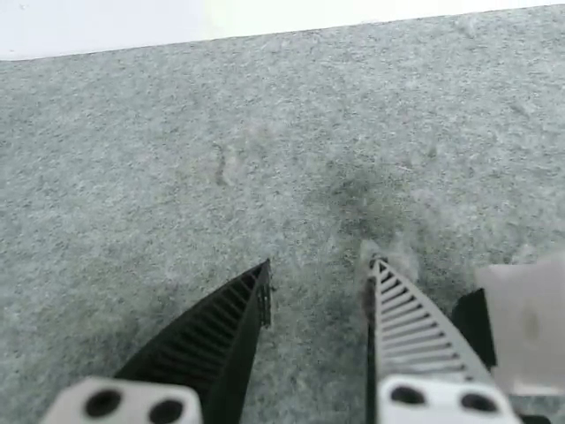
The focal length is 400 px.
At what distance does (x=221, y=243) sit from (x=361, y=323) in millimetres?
96

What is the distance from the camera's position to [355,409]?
0.569 ft

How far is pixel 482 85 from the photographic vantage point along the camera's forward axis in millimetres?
315

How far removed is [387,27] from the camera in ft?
1.30

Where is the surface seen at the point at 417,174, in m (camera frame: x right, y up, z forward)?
(0.087, 0.025, 0.259)

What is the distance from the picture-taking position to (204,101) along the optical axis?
0.35 m

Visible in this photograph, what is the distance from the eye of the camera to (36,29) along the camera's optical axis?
438 mm

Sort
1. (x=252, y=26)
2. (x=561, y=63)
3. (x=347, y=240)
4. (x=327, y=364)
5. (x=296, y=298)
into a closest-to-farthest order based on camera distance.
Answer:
(x=327, y=364) → (x=296, y=298) → (x=347, y=240) → (x=561, y=63) → (x=252, y=26)

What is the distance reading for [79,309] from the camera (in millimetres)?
224

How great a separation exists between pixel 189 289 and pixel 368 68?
0.25 metres

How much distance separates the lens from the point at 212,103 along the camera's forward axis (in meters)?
0.35

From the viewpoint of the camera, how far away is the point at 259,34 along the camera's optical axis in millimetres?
422

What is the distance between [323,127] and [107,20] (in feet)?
0.94

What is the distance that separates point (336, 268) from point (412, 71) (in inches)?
8.24

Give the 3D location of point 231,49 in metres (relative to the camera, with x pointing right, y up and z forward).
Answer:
(-0.052, 0.167, 0.406)

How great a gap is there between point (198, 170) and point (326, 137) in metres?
0.10

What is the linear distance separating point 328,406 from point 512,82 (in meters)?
0.28

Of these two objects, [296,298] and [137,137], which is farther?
[137,137]

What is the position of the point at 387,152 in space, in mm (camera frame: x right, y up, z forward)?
(73, 43, 277)

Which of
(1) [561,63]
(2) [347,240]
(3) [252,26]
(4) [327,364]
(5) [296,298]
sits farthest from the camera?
(3) [252,26]

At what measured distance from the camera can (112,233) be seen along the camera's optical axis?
25.9 centimetres

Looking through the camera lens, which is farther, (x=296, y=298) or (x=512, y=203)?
(x=512, y=203)

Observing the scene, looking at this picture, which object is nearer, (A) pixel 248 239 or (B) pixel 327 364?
(B) pixel 327 364
